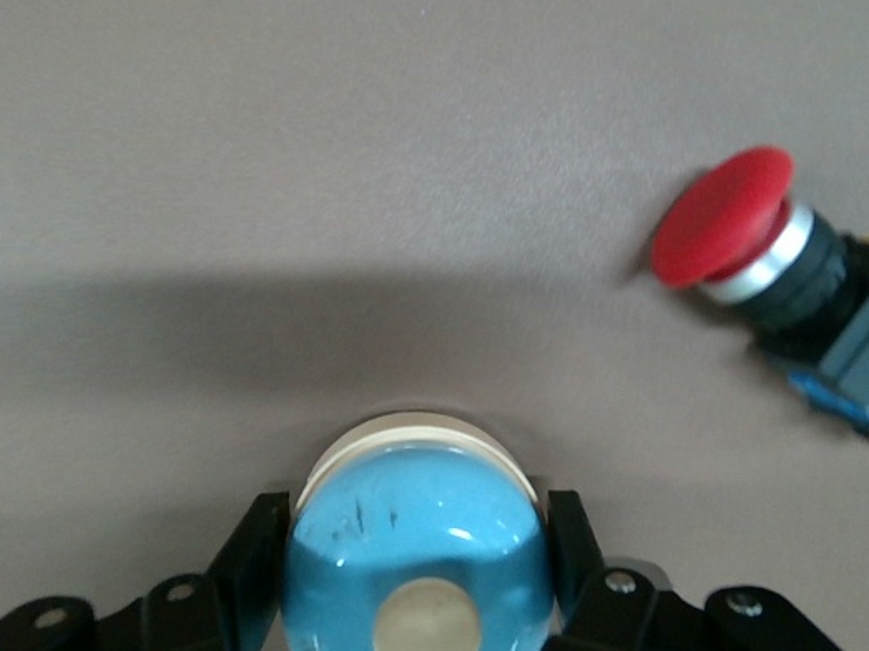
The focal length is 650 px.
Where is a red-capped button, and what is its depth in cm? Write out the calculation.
Position in the image: (730, 216)
Edges: (656, 274), (794, 167)
Apparent span = √((794 − 656)² + (274 − 167)²) = 175 px
Physical span ≈ 3.6 cm
Distance = focal length × physical span / apparent span = 650 × 3.6 / 175 = 13.4 cm
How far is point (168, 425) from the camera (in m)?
0.16
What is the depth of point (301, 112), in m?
0.16
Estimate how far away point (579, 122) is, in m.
0.16
